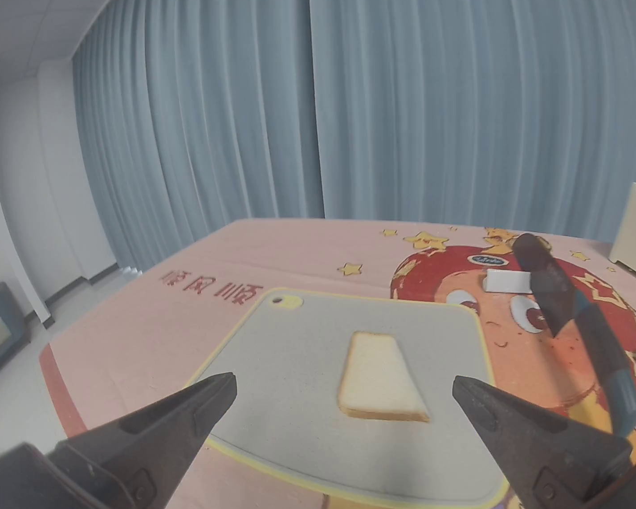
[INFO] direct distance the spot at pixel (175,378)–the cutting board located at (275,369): 10.3 cm
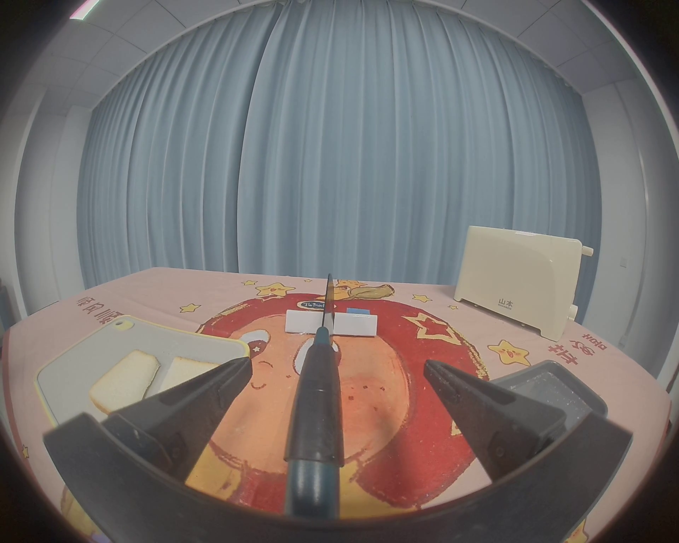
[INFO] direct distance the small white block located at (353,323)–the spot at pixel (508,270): 28.3 cm
